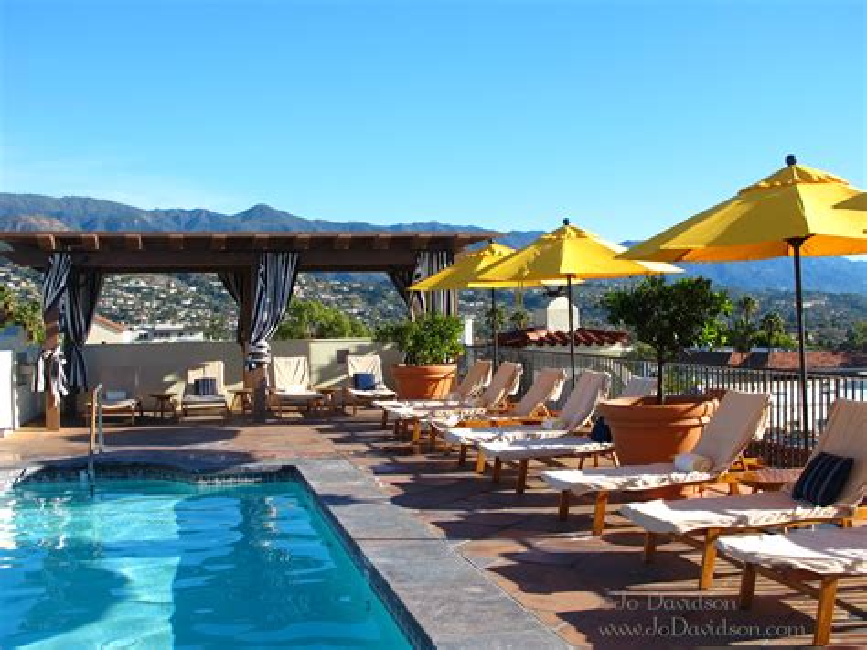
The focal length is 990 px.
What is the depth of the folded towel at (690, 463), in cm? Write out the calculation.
Edges: (673, 462), (711, 462)
Actual size ≈ 24.7 cm
Apparent size = 711 - 673 = 38 px
Distance = focal length · actual size / apparent size = 990 · 24.7 / 38 = 643.5 cm
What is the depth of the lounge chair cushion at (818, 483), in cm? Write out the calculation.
Edges: (832, 454), (812, 506)
Actual size ≈ 30.4 cm
Apparent size = √((832 - 812)² + (506 - 454)²) = 56 px
Distance = focal length · actual size / apparent size = 990 · 30.4 / 56 = 537.4 cm
